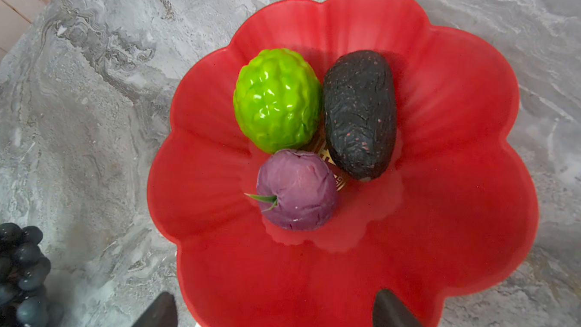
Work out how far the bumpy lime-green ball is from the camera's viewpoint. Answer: 20.1 centimetres
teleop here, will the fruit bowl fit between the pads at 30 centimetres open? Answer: Yep
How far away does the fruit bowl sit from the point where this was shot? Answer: 18.7 centimetres
